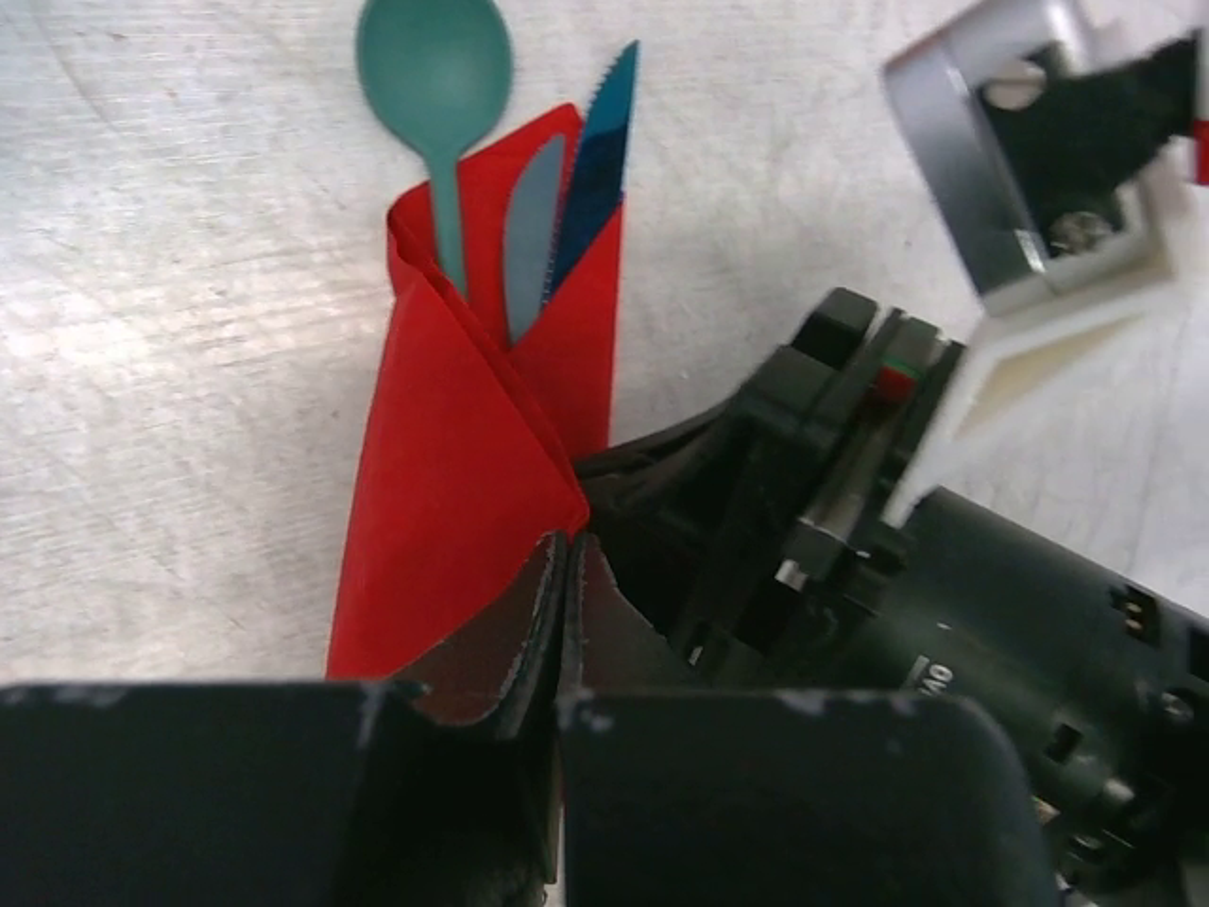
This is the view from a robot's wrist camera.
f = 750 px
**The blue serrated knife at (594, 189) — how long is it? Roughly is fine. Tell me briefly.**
I'd guess 3 inches.

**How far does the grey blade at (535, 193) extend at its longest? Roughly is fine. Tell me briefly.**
I make the grey blade at (535, 193) about 2 inches.

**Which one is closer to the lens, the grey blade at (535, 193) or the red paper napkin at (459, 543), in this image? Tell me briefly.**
The red paper napkin is nearer the lens.

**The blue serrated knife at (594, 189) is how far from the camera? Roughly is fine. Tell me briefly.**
9 inches.

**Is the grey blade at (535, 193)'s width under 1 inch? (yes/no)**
Yes

